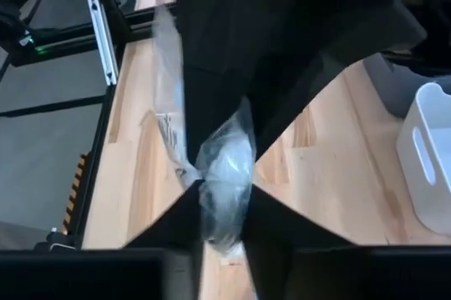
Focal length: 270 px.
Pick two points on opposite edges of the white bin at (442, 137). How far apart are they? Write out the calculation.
Actual size ≈ 14.6 cm
Edges: (433, 82), (433, 230)
Size in pixels = 230 − 82 = 148 px
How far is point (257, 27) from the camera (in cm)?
8.0
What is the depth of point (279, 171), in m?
0.34
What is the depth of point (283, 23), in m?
0.08
